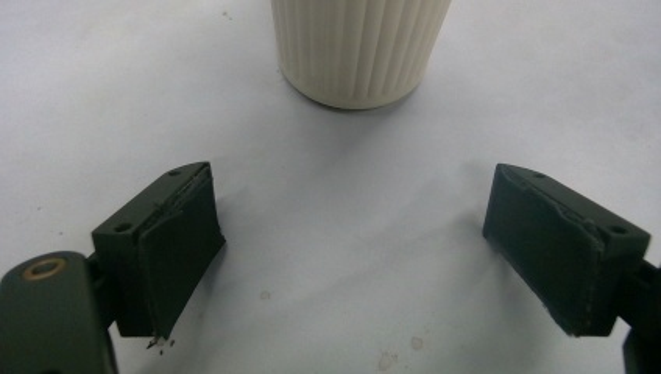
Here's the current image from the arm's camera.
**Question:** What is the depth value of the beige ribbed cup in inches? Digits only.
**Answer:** 3.9

